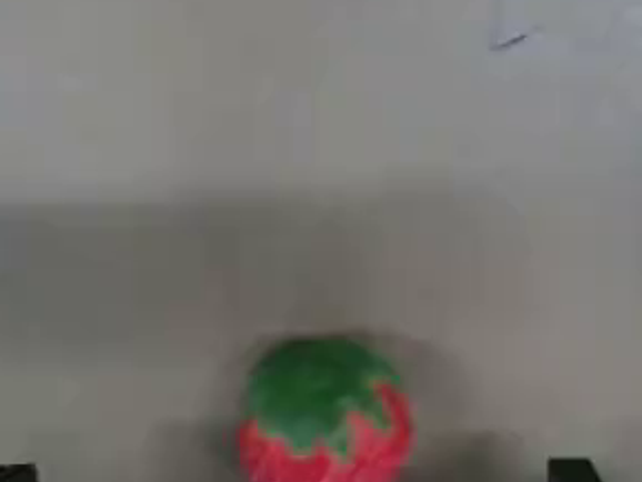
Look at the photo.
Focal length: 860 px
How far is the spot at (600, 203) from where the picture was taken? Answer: about 16.7 centimetres
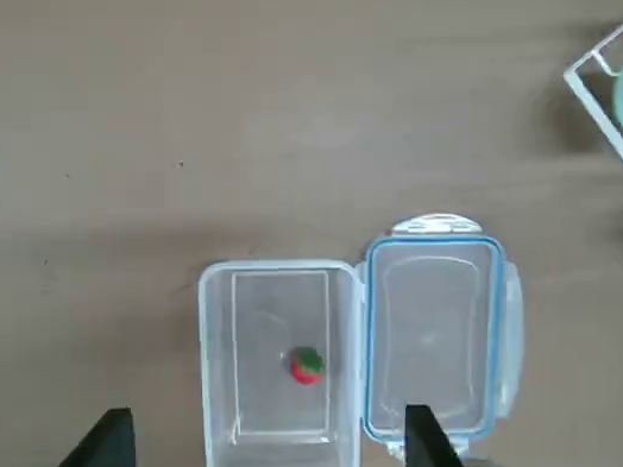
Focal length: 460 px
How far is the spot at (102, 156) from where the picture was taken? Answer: about 41.0 centimetres
